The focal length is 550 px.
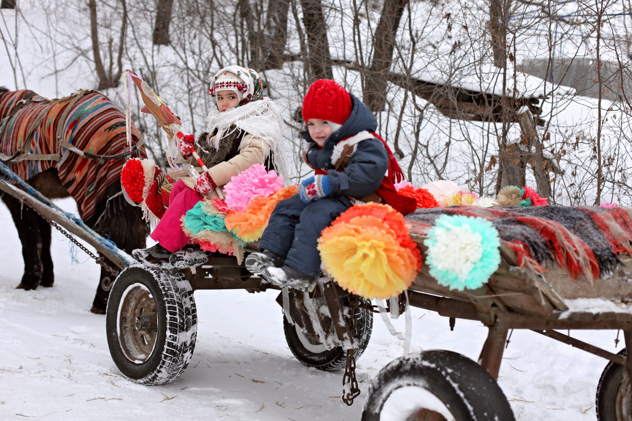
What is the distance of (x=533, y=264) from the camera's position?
5.97 ft

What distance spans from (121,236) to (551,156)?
14.5 ft

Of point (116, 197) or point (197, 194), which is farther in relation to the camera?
point (116, 197)

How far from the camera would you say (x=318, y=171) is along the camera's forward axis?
2.70 metres

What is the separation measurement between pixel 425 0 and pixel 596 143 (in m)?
3.12

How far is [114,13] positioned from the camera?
13.3m

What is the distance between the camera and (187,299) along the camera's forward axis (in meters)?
3.26

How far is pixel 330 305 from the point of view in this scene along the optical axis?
2664 mm

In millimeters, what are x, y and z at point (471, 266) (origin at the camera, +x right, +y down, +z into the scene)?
(500, 182, 1779)

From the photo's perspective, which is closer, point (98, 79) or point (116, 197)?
point (116, 197)

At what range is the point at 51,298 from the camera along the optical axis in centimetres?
548

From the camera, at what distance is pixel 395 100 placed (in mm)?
7965

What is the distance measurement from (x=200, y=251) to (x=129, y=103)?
3.59ft

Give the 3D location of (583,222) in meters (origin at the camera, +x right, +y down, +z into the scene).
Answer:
(1.04, 0.05, 2.15)

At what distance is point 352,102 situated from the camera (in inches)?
105

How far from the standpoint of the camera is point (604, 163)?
5555 millimetres

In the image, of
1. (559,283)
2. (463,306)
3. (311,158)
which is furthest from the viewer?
(311,158)

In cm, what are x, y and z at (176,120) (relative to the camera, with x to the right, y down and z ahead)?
(-87, -56, 346)

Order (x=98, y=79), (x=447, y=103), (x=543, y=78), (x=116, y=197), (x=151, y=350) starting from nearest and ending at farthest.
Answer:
(x=151, y=350) < (x=116, y=197) < (x=543, y=78) < (x=447, y=103) < (x=98, y=79)

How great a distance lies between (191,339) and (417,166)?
17.6 ft

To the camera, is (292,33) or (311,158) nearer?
(311,158)

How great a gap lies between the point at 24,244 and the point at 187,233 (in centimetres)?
371

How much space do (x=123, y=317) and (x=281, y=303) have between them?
1012mm
